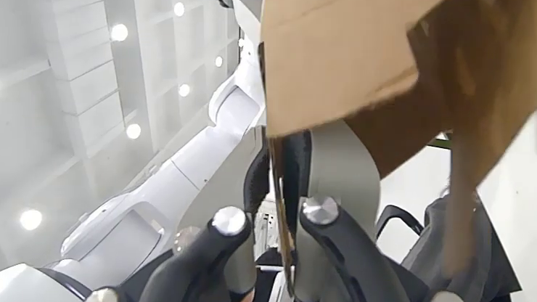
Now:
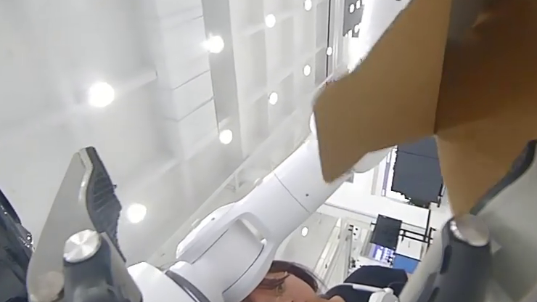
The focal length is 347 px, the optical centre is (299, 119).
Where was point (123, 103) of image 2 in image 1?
[9, 96]
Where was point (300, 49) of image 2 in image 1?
[212, 39]
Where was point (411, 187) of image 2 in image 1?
hidden
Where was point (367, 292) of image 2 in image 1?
[273, 272]
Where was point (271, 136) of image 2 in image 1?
[183, 129]
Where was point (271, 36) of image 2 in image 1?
[180, 25]
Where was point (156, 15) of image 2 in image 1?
out of view
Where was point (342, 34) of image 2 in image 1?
hidden
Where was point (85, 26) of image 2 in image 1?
out of view
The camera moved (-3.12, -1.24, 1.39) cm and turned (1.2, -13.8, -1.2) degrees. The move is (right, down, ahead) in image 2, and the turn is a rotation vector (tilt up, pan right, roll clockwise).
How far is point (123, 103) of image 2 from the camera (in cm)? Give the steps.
Same point in image 1: (9, 96)
Lens distortion: too large to triangulate
Depth: about 395.6 cm
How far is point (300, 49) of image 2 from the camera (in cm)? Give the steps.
Same point in image 1: (212, 39)
Lens distortion: small
Corrected for the turn = (212, 39) rotated by (-1.2, 13.8, 1.2) degrees = (299, 48)
Parallax in x = 299 - 300 = -1 px, too small to triangulate
Depth: about 603.9 cm
